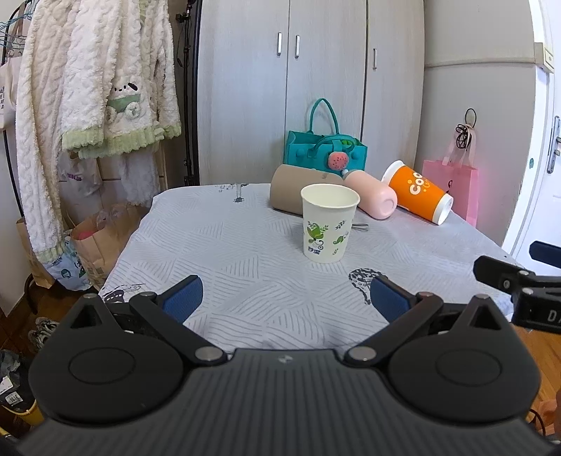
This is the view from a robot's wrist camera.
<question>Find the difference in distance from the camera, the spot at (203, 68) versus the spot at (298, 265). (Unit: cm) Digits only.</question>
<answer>54.9</answer>
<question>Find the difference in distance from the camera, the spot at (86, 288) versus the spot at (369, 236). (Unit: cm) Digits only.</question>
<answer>51.5</answer>
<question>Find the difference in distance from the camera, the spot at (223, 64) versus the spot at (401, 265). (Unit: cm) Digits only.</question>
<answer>55.2</answer>
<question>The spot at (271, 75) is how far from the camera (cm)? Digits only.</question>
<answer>92.2</answer>
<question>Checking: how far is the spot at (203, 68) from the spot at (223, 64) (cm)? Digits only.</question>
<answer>7.6</answer>
